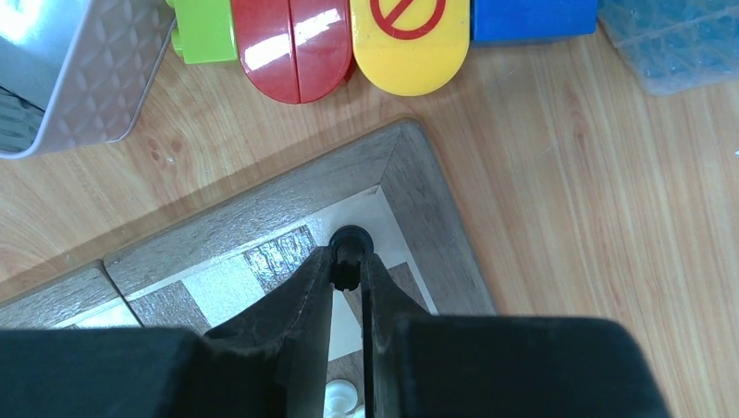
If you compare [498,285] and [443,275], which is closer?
[443,275]

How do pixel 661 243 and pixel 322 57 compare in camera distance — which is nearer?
pixel 322 57

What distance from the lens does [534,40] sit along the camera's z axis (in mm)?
135

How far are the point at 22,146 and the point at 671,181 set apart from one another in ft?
0.84

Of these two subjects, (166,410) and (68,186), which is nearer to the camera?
(166,410)

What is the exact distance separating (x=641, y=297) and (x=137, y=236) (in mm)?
242

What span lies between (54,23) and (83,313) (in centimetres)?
12.2

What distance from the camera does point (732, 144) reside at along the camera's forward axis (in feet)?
0.55

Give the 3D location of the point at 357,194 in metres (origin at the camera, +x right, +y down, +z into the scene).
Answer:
(-0.005, -0.005, 0.152)

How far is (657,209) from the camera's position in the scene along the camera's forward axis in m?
0.17

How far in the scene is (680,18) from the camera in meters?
0.12

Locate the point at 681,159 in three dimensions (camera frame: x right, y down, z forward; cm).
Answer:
(13.2, -2.1, 16.9)

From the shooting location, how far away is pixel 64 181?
180 mm

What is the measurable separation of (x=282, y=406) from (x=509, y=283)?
0.495 feet

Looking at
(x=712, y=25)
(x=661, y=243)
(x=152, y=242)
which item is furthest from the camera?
(x=661, y=243)

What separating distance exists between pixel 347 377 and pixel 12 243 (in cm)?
17.7

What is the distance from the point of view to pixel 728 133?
16.5 centimetres

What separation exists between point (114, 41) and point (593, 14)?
0.507 feet

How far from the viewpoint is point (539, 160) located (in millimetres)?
171

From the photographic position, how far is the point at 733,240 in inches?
7.04

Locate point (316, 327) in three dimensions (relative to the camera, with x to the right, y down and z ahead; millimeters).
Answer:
(-13, 30, 99)

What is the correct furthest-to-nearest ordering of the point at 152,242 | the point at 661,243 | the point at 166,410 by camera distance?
the point at 661,243 > the point at 152,242 > the point at 166,410

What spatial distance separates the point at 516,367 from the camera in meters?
0.03
